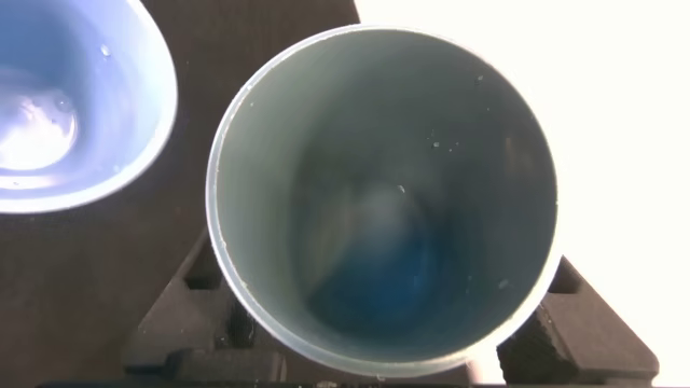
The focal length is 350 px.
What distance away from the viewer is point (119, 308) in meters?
0.194

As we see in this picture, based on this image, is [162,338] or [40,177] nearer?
[162,338]

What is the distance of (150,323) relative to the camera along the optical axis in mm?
71

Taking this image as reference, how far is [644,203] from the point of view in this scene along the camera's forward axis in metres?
0.366

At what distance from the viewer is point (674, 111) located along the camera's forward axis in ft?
1.146

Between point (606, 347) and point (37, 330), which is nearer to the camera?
point (606, 347)

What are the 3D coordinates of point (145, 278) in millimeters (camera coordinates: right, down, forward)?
(-115, 47, 203)

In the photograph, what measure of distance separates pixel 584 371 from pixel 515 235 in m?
0.029

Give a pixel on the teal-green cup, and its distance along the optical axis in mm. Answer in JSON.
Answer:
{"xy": [384, 205], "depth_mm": 138}

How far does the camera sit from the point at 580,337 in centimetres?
6.9

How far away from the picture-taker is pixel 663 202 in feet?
1.192

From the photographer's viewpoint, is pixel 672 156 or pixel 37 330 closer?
pixel 37 330

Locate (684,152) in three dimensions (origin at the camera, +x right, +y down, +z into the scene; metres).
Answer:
(0.349, -0.046, 0.354)

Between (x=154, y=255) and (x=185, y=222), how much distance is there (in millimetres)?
26

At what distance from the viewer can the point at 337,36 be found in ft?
0.250

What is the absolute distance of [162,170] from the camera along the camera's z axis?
0.681 ft

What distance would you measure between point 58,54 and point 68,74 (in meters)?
0.012

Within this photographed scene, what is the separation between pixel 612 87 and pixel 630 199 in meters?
0.119
